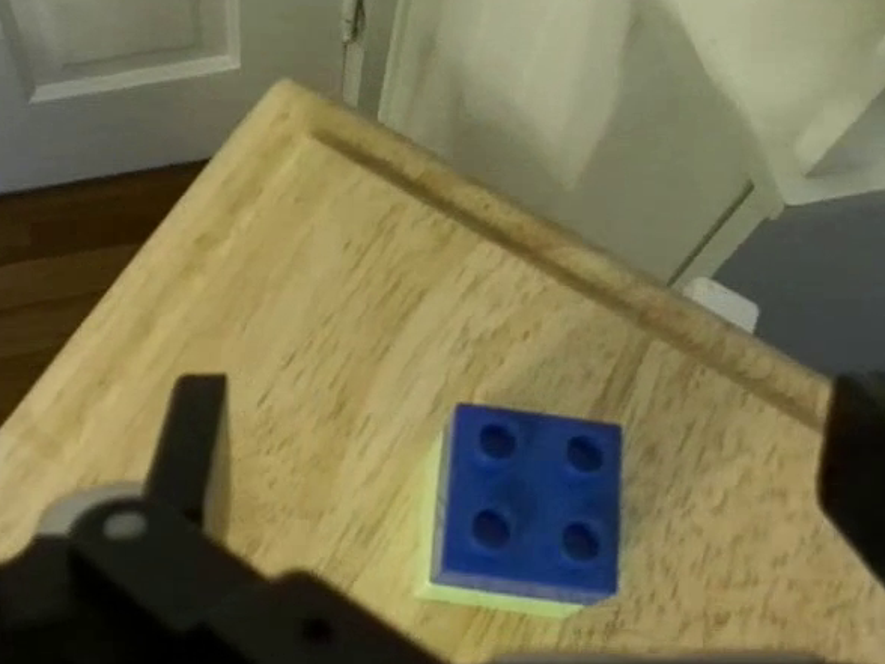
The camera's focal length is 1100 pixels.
The real-world width of the blue block seen at (529, 466) is close to 3 cm.
Seen from the camera, the blue block seen at (529, 466) lies at a depth of 20 cm.
